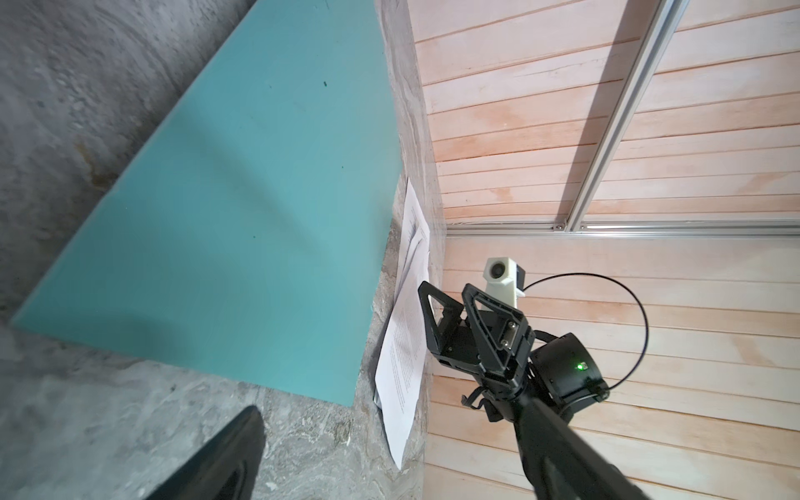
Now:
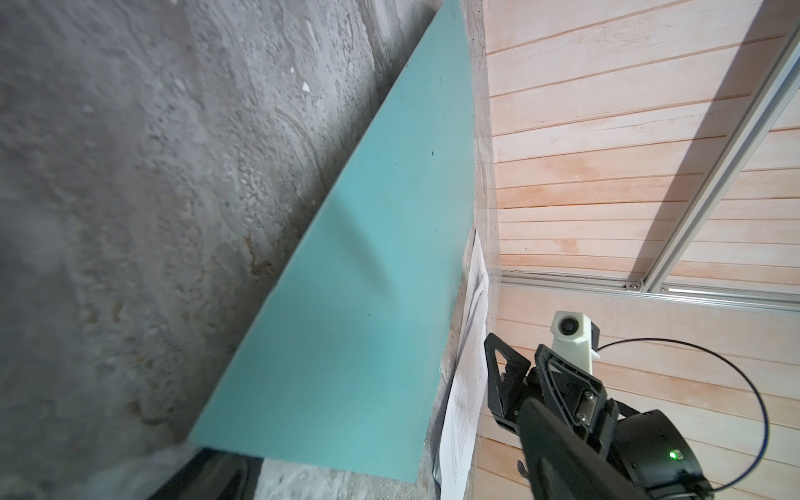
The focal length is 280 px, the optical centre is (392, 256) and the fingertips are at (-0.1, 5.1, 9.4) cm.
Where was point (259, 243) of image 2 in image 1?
[98, 153]
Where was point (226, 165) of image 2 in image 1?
[31, 61]
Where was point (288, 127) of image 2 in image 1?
[120, 31]
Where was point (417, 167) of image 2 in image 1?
[311, 99]
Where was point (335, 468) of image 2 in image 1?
[244, 381]
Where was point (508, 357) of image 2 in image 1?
[443, 302]
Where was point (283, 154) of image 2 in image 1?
[116, 60]
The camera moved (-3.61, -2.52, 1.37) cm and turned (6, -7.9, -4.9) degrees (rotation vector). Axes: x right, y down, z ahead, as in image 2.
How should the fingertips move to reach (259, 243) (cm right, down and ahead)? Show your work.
Match in image 1: (98, 153)
Lens distortion: small
With the camera's turn undone = (98, 153) rotated by (-6, 7.9, 4.9) degrees = (184, 176)
Parallax in x = 184 − 259 = -75 px
Pixels from centre = 184 − 392 = -208 px
Depth = (focal length × move right − pixels from centre × move ahead) ÷ parallax = (280 × (-3.61) − (-208) × 1.37) ÷ (-75) = (-1010.8 − (-284.96)) ÷ (-75) = -725.84 ÷ (-75) = 9.7 cm
Right of the camera = (x − centre x) × depth ÷ focal length = (259 − 392) × 9.7 ÷ 280 = -4.6 cm
Down from the camera = (y − centre y) × depth ÷ focal length = (243 − 256) × 9.7 ÷ 280 = -0.5 cm
Offset = (right, down, depth) − fingertips = (-4.6, -0.5, 9.7) − (-0.1, 5.1, 9.4) = (-4.5, -5.6, 0.3) cm
Between the fingers? no
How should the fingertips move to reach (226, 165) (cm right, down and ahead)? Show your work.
Match in image 1: (31, 61)
Lens distortion: small
With the camera's turn undone = (31, 61) rotated by (-6, 7.9, 4.9) degrees = (148, 102)
Parallax in x = 148 − 226 = -78 px
Pixels from centre = 148 − 392 = -244 px
Depth = (focal length × move right − pixels from centre × move ahead) ÷ parallax = (280 × (-3.61) − (-244) × 1.37) ÷ (-78) = (-1010.8 − (-334.28)) ÷ (-78) = -676.52 ÷ (-78) = 8.7 cm
Right of the camera = (x − centre x) × depth ÷ focal length = (226 − 392) × 8.7 ÷ 280 = -5.2 cm
Down from the camera = (y − centre y) × depth ÷ focal length = (165 − 256) × 8.7 ÷ 280 = -2.8 cm
Offset = (right, down, depth) − fingertips = (-5.2, -2.8, 8.7) − (-0.1, 5.1, 9.4) = (-5.1, -7.9, -0.7) cm
Between the fingers? no
